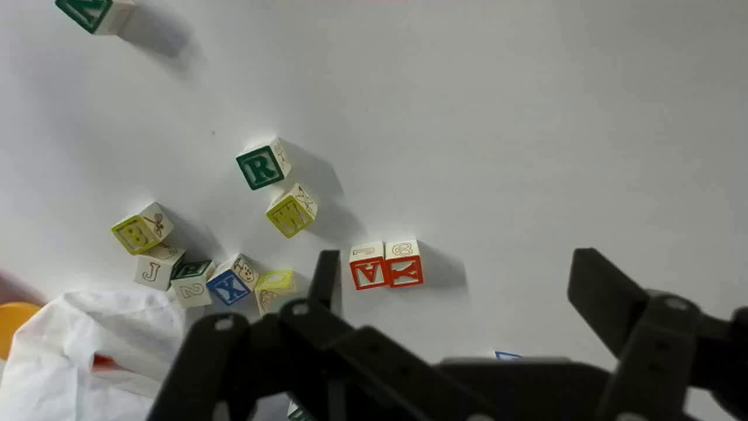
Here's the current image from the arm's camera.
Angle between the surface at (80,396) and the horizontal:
59°
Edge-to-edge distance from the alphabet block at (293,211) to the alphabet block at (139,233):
9.4 centimetres
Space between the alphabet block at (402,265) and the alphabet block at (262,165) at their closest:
11.1 centimetres
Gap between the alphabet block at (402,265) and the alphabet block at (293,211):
7.1 centimetres
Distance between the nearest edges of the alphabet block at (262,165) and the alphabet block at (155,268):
10.1 centimetres
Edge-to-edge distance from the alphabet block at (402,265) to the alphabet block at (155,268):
18.3 centimetres
